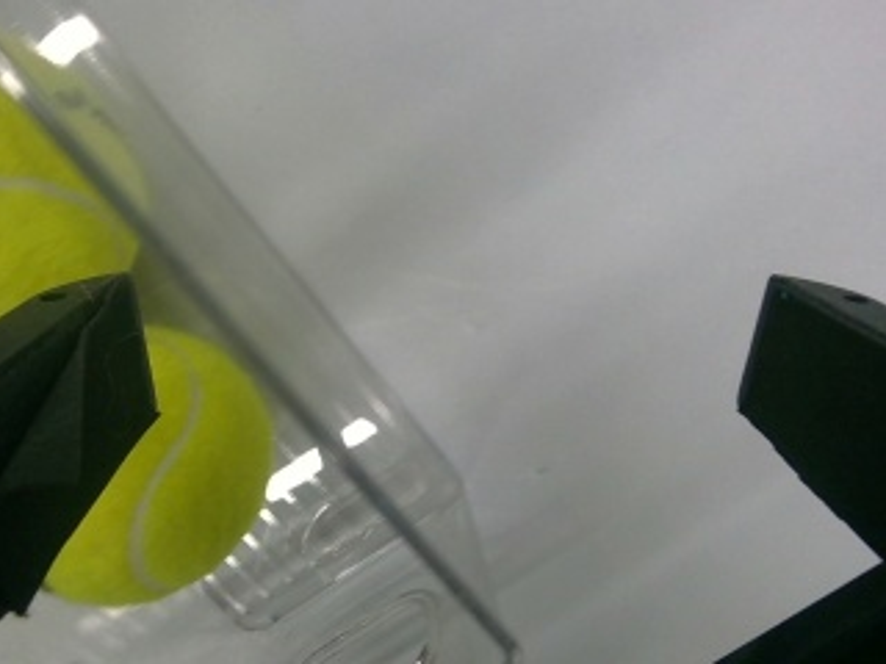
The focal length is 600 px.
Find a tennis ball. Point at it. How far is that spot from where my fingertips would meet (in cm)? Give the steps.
Where the fingertips would meet: pixel (447, 306), depth: about 10.8 cm
Tennis ball: pixel (170, 518), depth: about 12.8 cm
Forward = object depth - fingertip depth = 12.8 - 10.8 = 2.0 cm
Right of the fingertips: about -5.8 cm
Down from the fingertips: about 4.5 cm
Distance = sqrt(forward^2 + right^2 + down^2) = sqrt(2.0^2 + (-5.8)^2 + 4.5^2) = 7.6 cm
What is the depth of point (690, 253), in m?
0.183
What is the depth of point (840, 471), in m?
0.076
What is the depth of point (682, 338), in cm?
19.0
